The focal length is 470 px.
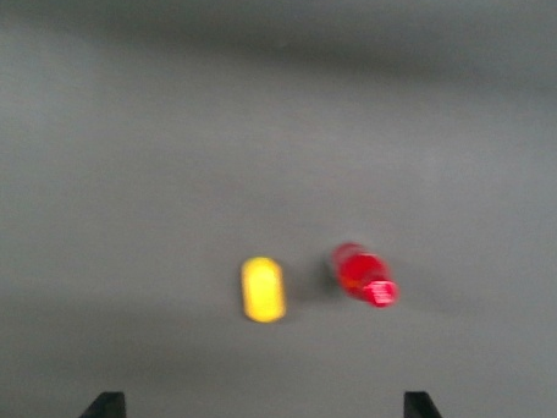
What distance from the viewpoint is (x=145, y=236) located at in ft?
1.933

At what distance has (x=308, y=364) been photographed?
602 millimetres

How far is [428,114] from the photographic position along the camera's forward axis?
0.591 meters

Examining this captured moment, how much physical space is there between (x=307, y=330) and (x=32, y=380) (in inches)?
14.13

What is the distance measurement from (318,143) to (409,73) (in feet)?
0.467

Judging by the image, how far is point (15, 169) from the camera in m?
0.582

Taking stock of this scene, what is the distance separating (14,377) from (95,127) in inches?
13.19

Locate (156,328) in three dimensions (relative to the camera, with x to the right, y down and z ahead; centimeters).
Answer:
(-15.5, 15.2, 59.5)

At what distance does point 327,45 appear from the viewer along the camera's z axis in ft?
1.918

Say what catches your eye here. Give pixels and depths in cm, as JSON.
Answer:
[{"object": "lemon", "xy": [263, 289], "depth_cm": 54.9}, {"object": "coke bottle", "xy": [362, 274], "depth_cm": 45.3}]

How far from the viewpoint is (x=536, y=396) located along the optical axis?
612 mm

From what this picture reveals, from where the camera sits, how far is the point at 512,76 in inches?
23.29

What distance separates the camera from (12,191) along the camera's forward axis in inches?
22.95

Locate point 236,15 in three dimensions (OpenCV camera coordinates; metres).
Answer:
(-0.050, -0.232, 0.580)

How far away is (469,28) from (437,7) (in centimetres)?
4.7
